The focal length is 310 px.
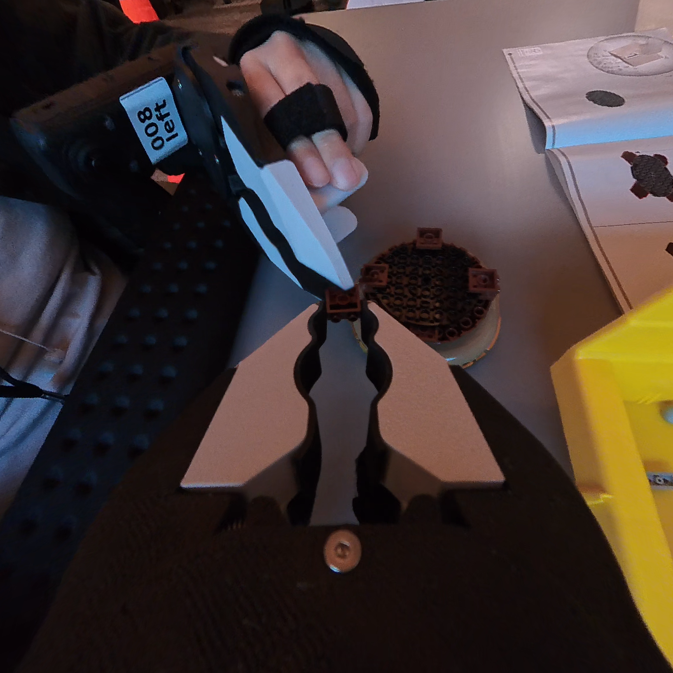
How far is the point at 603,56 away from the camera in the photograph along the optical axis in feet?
1.08

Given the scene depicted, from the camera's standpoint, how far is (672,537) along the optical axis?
0.476ft

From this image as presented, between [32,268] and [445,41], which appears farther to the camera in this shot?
[445,41]

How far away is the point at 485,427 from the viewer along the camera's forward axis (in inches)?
2.94

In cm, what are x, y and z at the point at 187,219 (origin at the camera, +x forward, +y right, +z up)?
(27.0, -12.5, 10.0)

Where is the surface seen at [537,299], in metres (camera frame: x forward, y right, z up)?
(0.213, 0.141, 0.026)

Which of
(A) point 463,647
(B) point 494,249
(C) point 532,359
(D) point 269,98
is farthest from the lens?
(B) point 494,249

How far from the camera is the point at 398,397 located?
0.08 m

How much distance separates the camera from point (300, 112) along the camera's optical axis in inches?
6.08

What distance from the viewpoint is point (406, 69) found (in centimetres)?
37.1

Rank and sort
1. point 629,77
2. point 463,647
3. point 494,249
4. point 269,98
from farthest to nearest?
1. point 629,77
2. point 494,249
3. point 269,98
4. point 463,647

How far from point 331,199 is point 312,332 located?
0.09 meters

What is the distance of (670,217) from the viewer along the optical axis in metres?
0.23

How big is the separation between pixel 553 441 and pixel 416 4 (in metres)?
0.61

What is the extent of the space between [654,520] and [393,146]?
1.089ft

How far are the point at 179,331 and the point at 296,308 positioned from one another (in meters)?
0.08

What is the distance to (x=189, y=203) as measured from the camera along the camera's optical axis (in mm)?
280

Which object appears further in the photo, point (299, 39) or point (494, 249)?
point (494, 249)

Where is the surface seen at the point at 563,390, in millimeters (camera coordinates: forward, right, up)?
(152, 114, -27)

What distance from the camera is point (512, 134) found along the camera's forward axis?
0.29 metres

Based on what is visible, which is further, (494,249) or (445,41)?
(445,41)

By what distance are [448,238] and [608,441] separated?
175mm

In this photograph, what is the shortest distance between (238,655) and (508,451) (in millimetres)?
60
